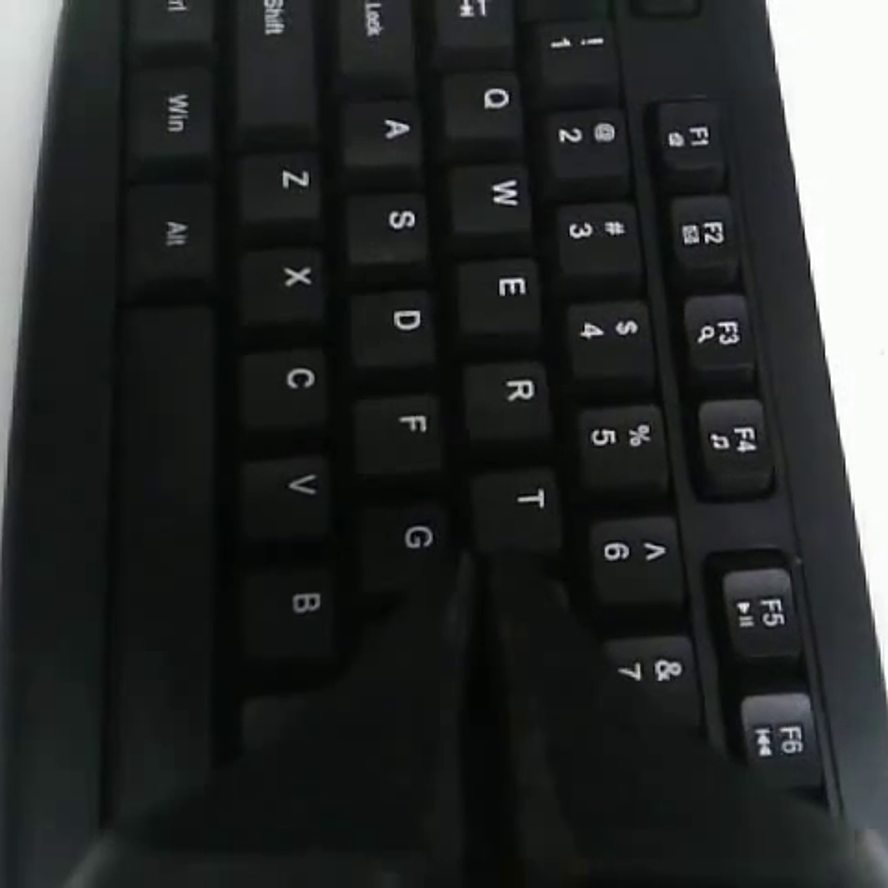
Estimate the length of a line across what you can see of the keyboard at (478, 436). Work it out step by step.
True span ≈ 14.2 cm
Edges: (11, 444), (835, 430)
Span in the image = √((835 − 11)² + (444 − 430)²) = 824 px
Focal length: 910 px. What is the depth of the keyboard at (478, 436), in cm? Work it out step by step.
Depth = focal length × true span ÷ span in the image = 910 × 14.2 ÷ 824 = 15.7 cm
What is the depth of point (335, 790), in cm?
6.1
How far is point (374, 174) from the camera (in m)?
0.166
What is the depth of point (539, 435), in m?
0.154
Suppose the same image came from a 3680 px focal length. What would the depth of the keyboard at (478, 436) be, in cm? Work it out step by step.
Depth = focal length × true span ÷ span in the image = 3680 × 14.2 ÷ 824 = 63.4 cm
